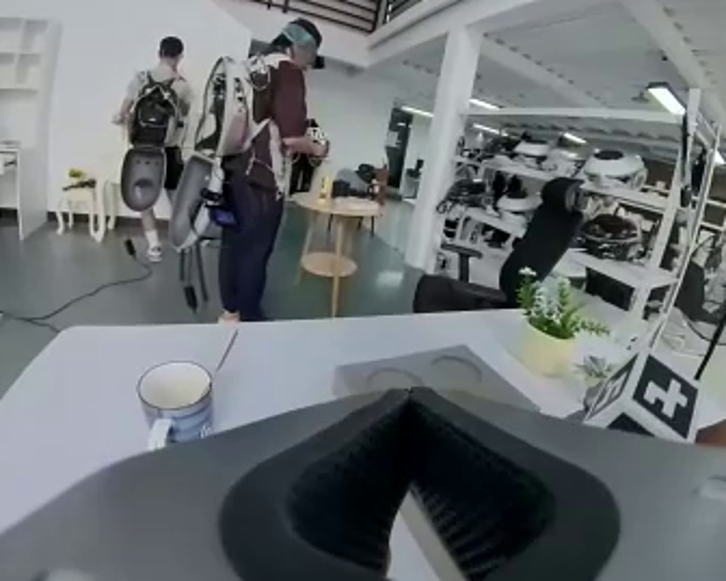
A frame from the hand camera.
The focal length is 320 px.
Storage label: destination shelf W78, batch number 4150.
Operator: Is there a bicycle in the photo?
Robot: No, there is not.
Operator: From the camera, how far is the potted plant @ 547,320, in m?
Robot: 0.59
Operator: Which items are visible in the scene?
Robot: A mug, a potted plant, a patterned cube, a desk chair, a round wooden table and shelves.
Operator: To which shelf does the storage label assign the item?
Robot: The label assigns the item to shelf W78.
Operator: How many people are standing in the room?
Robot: Two.
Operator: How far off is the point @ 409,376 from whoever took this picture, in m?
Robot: 0.47
